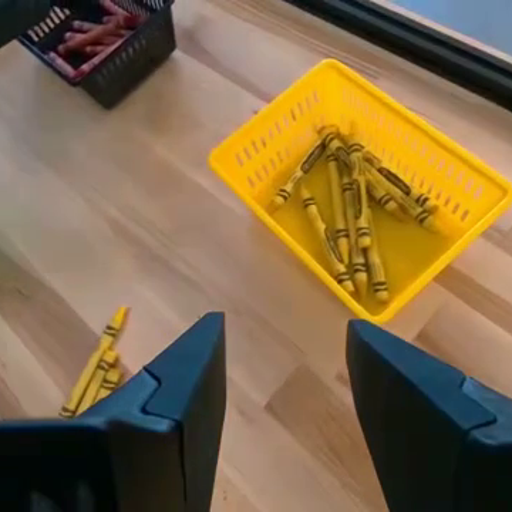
Q1. Would the yellow bin @ <333, 98> get closer to the centre if the camera's view shifted right?
A1. Yes

Q2. Which side of the photo is the yellow bin @ <333, 98> on, left or right?
A2. Right

